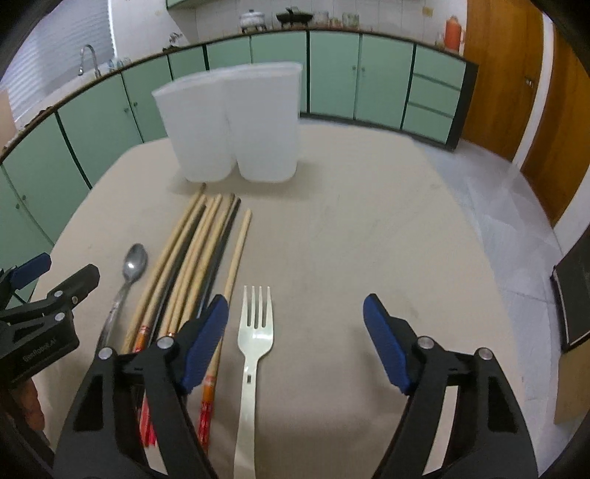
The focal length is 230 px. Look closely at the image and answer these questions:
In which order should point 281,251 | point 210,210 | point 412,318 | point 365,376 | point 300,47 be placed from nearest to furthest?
1. point 365,376
2. point 412,318
3. point 281,251
4. point 210,210
5. point 300,47

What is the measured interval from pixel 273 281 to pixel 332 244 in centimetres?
5.9

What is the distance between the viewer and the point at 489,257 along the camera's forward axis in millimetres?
765

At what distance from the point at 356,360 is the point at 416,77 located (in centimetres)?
168.5

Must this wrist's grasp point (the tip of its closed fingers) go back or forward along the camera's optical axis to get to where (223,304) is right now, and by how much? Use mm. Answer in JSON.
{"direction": "back", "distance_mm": 19}

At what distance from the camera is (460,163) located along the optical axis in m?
1.269

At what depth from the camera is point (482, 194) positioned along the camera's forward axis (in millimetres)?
1054

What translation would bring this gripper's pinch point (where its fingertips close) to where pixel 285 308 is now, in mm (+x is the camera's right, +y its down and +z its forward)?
(-9, 10, 25)

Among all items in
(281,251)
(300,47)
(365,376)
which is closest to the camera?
(365,376)

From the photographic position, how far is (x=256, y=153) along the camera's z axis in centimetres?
21.9

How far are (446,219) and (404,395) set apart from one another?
0.600ft

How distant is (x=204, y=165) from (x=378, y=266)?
21.1cm

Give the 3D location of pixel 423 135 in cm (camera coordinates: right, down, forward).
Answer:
(95.4, -79.3, 136.4)

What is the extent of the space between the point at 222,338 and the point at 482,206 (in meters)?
1.450

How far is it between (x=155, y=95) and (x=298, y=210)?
19.3cm

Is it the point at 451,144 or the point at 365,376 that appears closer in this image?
the point at 365,376

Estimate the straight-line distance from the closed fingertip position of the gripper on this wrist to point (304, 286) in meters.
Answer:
0.036

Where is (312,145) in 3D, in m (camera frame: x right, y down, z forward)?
(0.023, -0.136, 0.300)

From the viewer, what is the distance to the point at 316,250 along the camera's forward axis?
185 millimetres

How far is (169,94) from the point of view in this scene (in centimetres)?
15.7

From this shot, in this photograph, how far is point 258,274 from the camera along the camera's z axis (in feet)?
0.565

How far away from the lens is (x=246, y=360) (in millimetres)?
127

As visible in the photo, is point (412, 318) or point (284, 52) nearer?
point (412, 318)

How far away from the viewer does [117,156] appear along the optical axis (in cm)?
103.6

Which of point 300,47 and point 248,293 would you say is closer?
point 248,293

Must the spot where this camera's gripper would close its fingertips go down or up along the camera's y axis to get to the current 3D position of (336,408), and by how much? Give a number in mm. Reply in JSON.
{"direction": "down", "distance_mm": 65}

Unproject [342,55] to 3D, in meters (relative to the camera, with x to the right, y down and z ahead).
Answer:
(0.318, -1.273, 1.136)
